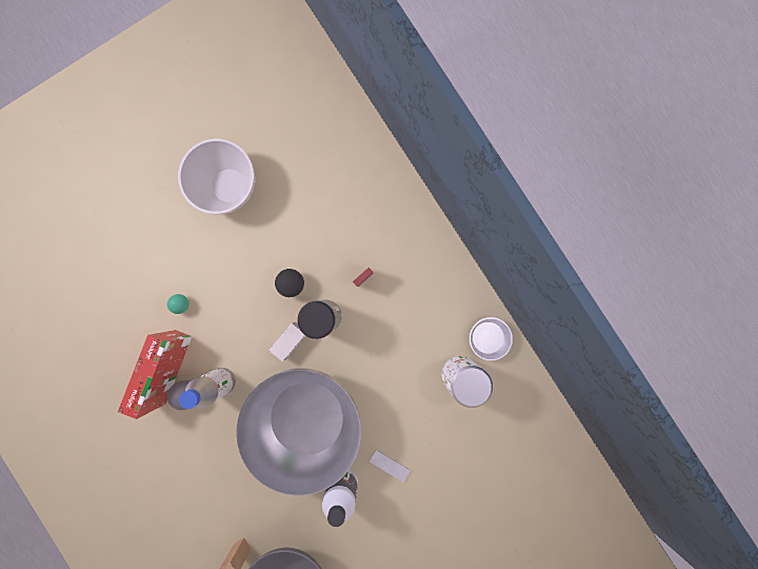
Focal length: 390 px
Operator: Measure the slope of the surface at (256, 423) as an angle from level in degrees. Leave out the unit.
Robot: 52
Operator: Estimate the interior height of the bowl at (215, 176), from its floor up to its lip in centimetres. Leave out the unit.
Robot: 6.5
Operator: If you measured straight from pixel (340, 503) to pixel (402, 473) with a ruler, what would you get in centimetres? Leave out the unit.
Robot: 15.4
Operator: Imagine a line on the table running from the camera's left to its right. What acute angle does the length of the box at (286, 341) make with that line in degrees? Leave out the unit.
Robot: 50
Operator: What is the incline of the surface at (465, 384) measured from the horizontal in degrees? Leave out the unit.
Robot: 0
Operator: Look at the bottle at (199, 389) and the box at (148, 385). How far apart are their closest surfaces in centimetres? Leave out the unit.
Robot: 6.2
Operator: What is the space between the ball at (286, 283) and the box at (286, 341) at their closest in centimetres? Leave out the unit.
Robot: 5.0
